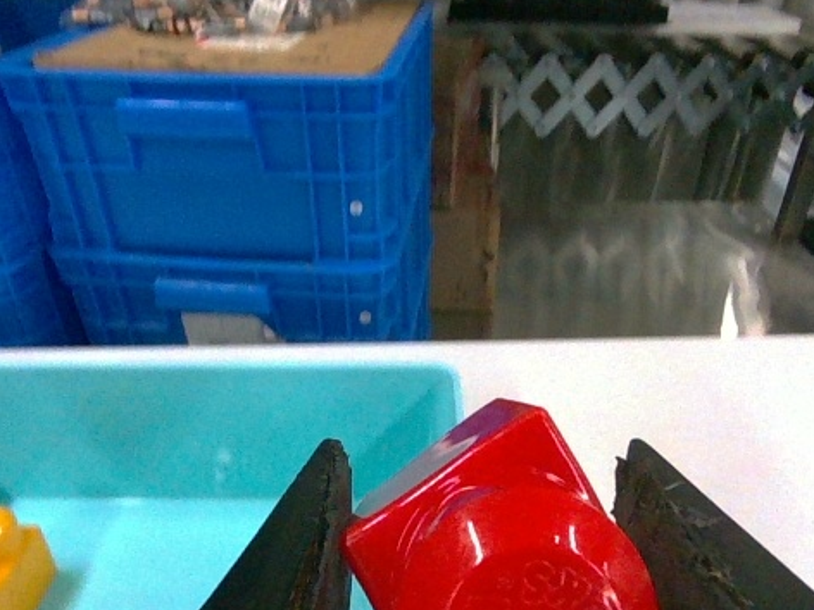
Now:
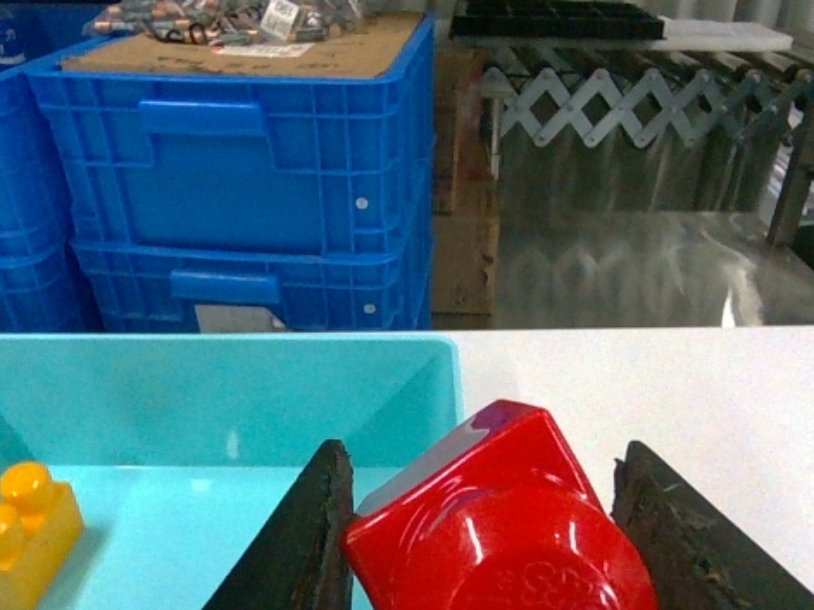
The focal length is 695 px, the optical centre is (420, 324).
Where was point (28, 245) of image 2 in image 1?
[2, 252]
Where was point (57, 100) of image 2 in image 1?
[30, 100]
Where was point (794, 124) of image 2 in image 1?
[802, 111]
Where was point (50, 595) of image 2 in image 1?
out of view
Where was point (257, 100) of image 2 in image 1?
[243, 99]
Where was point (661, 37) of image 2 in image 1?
[666, 20]
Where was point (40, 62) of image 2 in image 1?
[13, 57]
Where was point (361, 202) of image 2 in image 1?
[355, 206]
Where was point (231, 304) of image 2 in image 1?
[220, 312]
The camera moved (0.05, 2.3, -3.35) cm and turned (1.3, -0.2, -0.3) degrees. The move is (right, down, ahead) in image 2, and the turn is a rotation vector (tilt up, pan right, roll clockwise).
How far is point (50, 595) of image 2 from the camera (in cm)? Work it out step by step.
In image 1: out of view, so can't triangulate
Depth by eye ≈ 37.6 cm
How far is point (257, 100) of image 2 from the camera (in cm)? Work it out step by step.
In image 1: (243, 99)
Lens distortion: small
Corrected for the turn = (243, 99) rotated by (-1.3, 0.2, 0.3) degrees = (248, 116)
Shift in y = 116 - 100 = 16 px
Pixels from centre = 116 - 324 = -208 px
Depth = (focal length · move down - pixels from centre · move ahead) / shift = (695 · 2.3 - (-208) · (-3.35)) / 16 = (1598.5 - 696.8) / 16 = 901.7 / 16 = 56.4 cm
